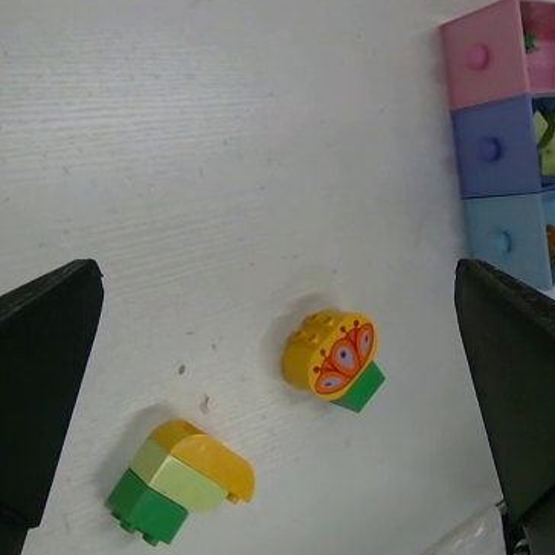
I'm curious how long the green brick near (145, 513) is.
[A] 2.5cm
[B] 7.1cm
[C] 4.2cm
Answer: C
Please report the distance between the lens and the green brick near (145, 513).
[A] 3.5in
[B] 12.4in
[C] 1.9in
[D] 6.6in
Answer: B
